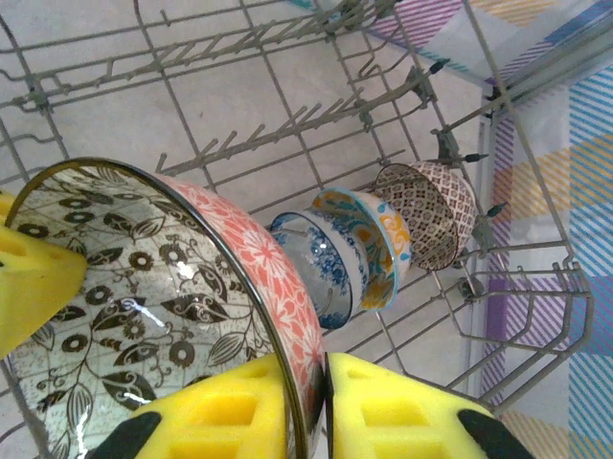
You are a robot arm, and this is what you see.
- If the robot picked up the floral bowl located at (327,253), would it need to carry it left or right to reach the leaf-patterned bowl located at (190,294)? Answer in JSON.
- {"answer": "left"}
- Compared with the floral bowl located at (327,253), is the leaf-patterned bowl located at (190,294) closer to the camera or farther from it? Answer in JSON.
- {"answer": "closer"}
